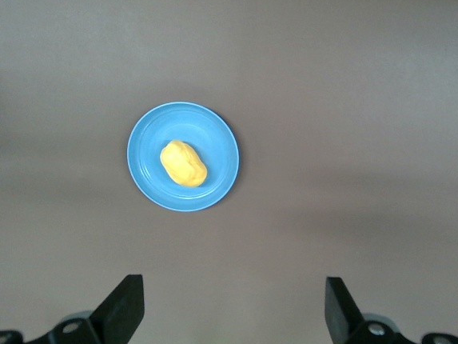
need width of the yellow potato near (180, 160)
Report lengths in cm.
5.7cm
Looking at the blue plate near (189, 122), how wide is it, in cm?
19.7cm
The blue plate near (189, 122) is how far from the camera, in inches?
21.6in
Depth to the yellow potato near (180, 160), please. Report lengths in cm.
51.8cm
